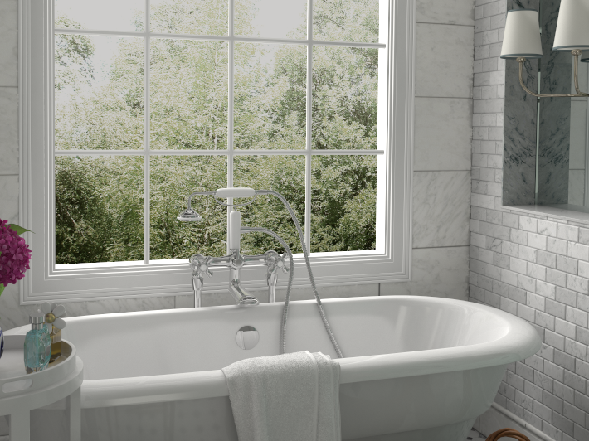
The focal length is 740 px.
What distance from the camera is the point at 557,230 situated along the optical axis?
3.13 m

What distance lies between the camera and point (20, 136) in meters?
3.04

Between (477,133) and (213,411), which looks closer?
(213,411)

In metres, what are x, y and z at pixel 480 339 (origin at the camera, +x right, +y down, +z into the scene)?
(0.77, 0.49, 3.12)

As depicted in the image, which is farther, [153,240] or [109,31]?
[153,240]

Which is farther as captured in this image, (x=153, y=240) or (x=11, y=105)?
(x=153, y=240)

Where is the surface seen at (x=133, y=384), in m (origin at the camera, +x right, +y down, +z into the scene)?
(-0.48, 0.49, 2.24)

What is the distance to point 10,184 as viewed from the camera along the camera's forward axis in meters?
3.06

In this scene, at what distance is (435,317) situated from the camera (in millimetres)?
3307

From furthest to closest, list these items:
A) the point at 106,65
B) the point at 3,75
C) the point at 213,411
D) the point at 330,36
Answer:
the point at 330,36, the point at 106,65, the point at 3,75, the point at 213,411

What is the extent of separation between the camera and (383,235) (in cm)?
365

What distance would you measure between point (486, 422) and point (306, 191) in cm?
145

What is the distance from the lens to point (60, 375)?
1.93 metres

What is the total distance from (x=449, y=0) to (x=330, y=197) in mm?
5492

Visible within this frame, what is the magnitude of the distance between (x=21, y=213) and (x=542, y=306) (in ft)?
7.42

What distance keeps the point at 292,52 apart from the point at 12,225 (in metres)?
6.96

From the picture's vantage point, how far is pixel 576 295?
9.96ft

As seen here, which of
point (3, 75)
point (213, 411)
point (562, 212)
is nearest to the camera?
point (213, 411)

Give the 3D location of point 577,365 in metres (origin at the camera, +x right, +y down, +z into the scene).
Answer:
(1.15, 0.59, 3.05)

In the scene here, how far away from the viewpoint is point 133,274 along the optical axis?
10.7 feet

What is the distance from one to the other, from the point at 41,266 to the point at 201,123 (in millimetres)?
5405

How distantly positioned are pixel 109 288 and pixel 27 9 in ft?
4.06

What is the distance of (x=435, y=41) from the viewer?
358 centimetres
